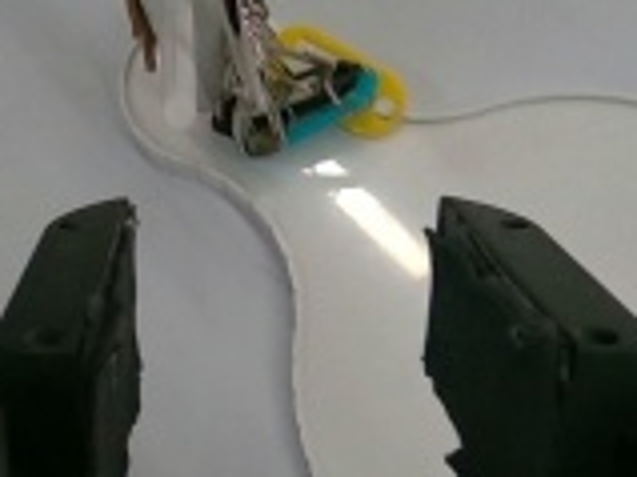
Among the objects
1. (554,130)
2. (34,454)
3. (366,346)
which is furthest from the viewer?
(554,130)

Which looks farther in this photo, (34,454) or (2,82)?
(2,82)

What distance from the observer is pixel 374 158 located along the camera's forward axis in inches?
11.11

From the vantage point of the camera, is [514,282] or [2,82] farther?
[2,82]

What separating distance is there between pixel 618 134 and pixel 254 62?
11.9 centimetres

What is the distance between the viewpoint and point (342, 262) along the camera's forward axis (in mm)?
272

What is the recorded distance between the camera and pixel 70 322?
0.250 feet

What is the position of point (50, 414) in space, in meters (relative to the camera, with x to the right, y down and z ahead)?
(-0.023, 0.015, 0.072)

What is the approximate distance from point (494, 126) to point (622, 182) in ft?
0.138

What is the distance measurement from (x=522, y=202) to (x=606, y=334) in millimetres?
207

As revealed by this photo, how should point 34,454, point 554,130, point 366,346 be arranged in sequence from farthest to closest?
point 554,130 → point 366,346 → point 34,454

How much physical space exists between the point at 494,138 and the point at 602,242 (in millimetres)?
46

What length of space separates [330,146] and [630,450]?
21.2 centimetres

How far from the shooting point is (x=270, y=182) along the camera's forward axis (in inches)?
10.97

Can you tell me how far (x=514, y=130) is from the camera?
286 mm

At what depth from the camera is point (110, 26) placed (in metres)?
0.297

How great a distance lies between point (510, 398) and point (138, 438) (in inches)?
8.01

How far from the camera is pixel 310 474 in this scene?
265 mm

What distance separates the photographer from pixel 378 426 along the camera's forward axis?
258mm

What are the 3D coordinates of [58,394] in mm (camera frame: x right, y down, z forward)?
(-22, 13, 72)

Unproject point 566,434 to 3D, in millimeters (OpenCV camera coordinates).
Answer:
(21, 17, 77)

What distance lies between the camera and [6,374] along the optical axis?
71mm
